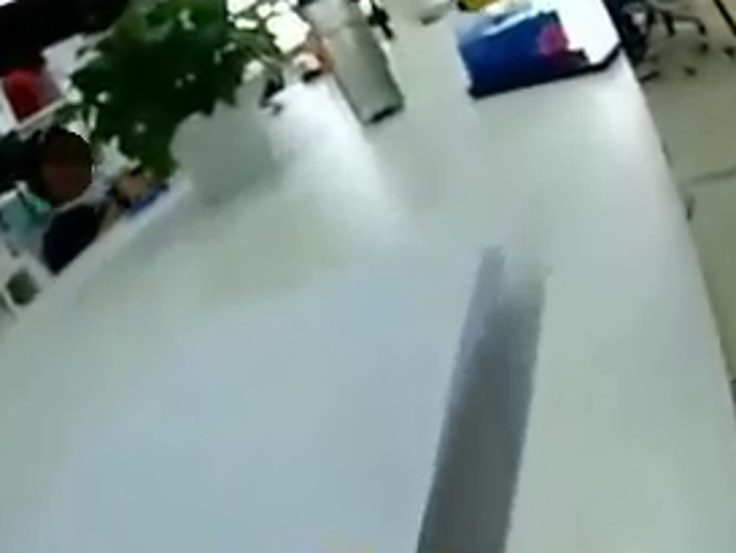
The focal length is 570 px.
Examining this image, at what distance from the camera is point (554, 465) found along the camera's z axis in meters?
0.17

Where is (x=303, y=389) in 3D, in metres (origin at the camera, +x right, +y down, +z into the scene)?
(-0.033, 0.056, 0.281)

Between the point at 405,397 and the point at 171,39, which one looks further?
the point at 171,39

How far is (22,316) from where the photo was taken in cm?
105.0

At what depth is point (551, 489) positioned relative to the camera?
0.16 m

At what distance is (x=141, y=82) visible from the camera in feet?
2.29

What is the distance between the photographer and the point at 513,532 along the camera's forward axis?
15.8 centimetres

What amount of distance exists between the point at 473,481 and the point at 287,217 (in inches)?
16.63

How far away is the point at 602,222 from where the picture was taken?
10.91 inches

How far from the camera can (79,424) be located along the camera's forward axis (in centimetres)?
39.6

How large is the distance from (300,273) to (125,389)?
16.2 cm

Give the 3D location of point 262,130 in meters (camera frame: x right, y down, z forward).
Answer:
(-0.159, -0.220, 0.831)

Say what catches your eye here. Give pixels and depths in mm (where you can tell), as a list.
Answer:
- potted plant [176, 68]: 703 mm
- grey cylinder [354, 55]: 713 mm
- blue box [532, 47]: 615 mm
- white table [281, 219]
- white sheet [295, 419]: 262 mm

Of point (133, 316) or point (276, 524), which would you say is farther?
point (133, 316)

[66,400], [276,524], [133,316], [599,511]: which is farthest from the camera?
[133,316]

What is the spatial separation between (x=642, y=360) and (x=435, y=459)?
8.4 cm

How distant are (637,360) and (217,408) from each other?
0.731 ft

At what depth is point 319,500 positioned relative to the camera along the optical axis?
0.21 meters
